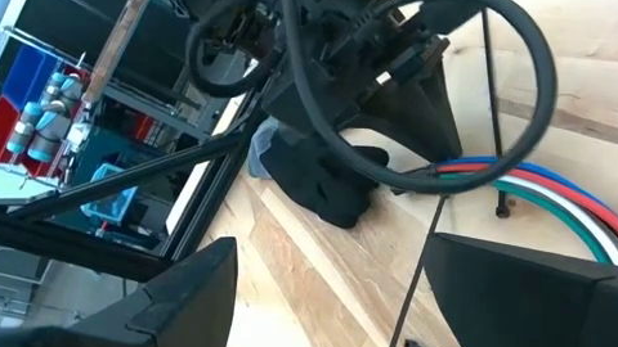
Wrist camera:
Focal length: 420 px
How much farther from the viewer is the spot at pixel (332, 253) than the spot at pixel (355, 82)? Report lengths in meters.
Answer:
0.111
From where the camera stands, is the spot at pixel (363, 19) or the spot at pixel (437, 314) closer?
Answer:
spot at pixel (363, 19)
Give the depth of the spot at pixel (428, 115) relative to the camera. Report lengths in meters.
Answer:
0.281
How far does the spot at pixel (58, 76) sit from the spot at pixel (332, 253)? Report lengths in meters.
Answer:
2.950
Identify whichever of the spot at pixel (58, 76) and the spot at pixel (543, 120) lies farther from the camera.
Answer:
spot at pixel (58, 76)
What's the length of the vector from the spot at pixel (363, 19) to the spot at pixel (543, 120)? Report lengths in meters.
Answer:
0.109
So how far is the spot at pixel (428, 115) from the spot at pixel (437, 314)? Report lengths in meters.
Answer:
0.127
